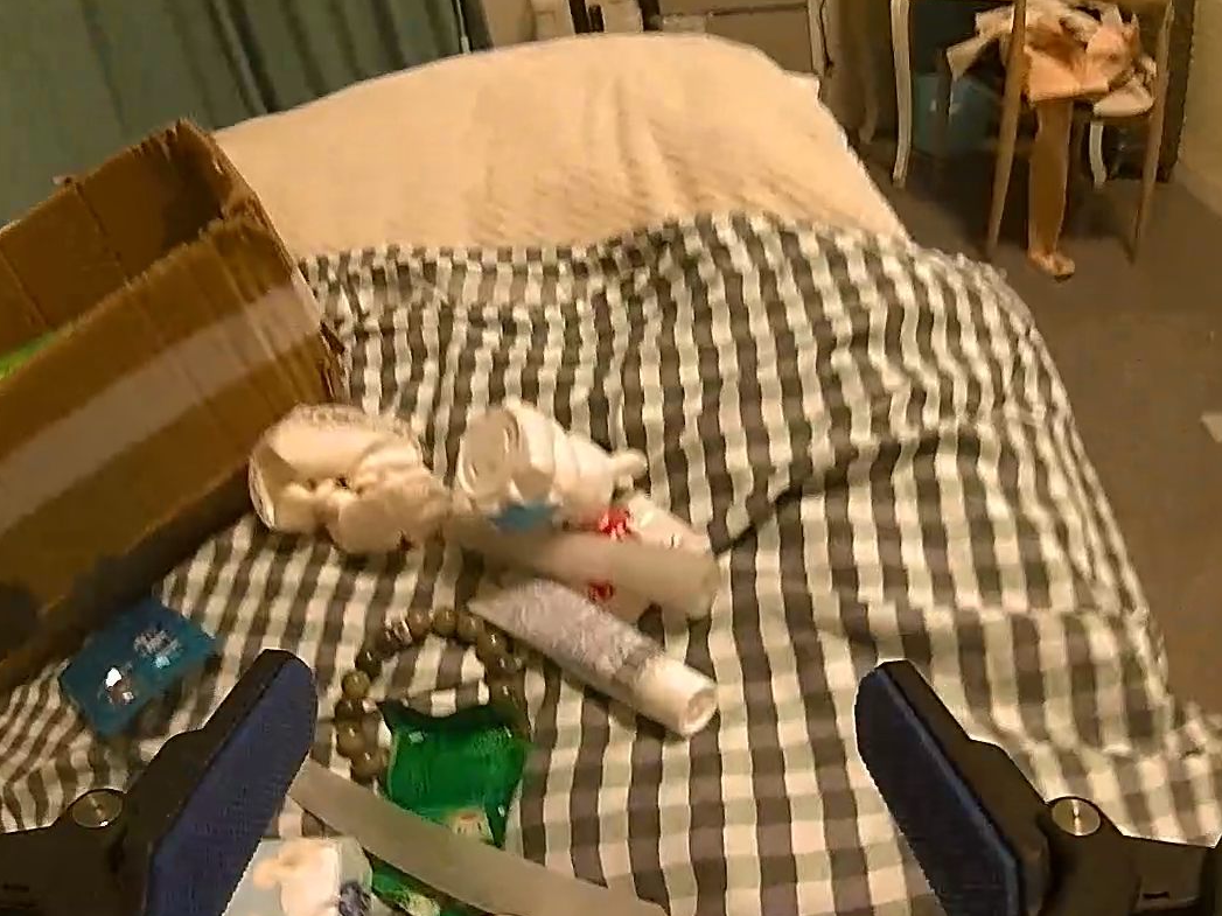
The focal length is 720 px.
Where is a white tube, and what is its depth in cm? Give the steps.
Position in the image: (599, 649)
Endpoints: (580, 678), (616, 617)
Size in the image = √((616 - 580)² + (678 - 617)²) = 71 px
Real size ≈ 2.5 cm
Distance from the camera = focal length × real size / size in the image = 720 × 2.5 / 71 = 25.4 cm
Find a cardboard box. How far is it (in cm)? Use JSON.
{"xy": [99, 460], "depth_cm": 25.8}
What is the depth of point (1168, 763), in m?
0.15
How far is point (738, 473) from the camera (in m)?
0.29
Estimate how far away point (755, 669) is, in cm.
23.2
